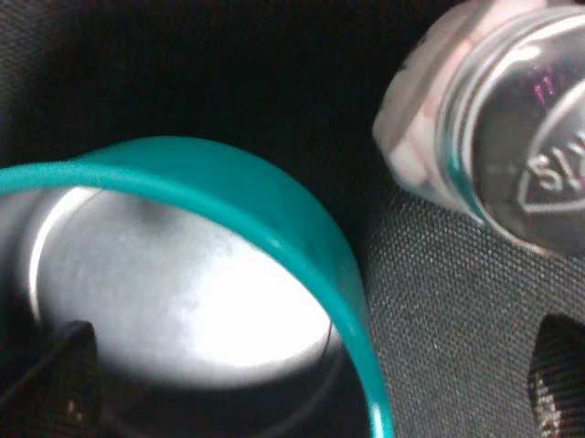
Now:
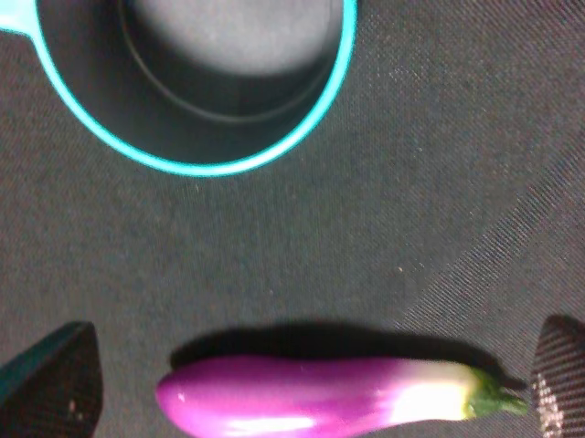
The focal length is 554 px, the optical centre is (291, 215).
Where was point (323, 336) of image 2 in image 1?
out of view
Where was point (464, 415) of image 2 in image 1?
out of view
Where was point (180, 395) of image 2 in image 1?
out of view
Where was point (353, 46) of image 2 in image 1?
[370, 328]
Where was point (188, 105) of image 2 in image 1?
out of view
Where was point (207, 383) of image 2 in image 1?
out of view
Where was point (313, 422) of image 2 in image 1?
out of view
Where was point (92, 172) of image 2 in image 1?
out of view
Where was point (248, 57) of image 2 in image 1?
[224, 366]
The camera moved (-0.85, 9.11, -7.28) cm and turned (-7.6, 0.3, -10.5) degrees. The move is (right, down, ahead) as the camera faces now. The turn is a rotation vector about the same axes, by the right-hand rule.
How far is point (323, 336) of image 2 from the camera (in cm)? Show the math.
Match in image 1: out of view, so can't triangulate
Depth by eye ≈ 31.6 cm
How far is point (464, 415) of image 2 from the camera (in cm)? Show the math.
Match in image 1: out of view, so can't triangulate
Depth by eye ≈ 29.9 cm
